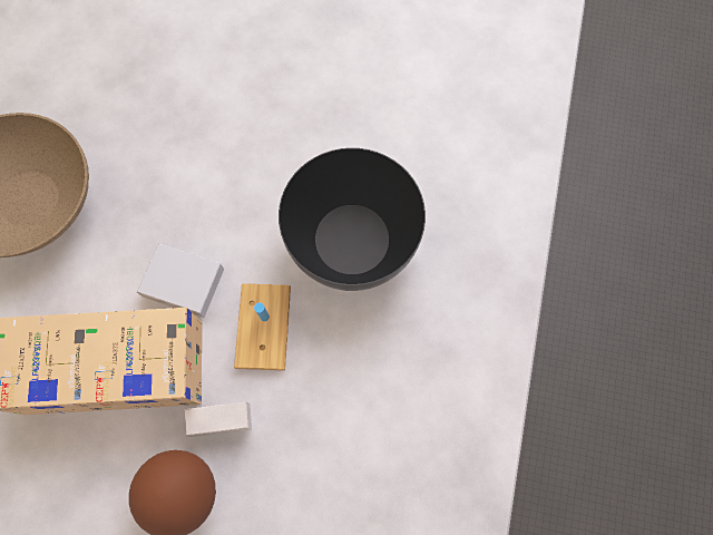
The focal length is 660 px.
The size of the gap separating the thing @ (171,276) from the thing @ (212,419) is 8 cm.
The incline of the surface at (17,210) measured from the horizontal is 0 deg.
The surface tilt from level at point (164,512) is 22 deg.
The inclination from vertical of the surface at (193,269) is 90 deg.
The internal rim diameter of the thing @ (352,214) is 12 cm.
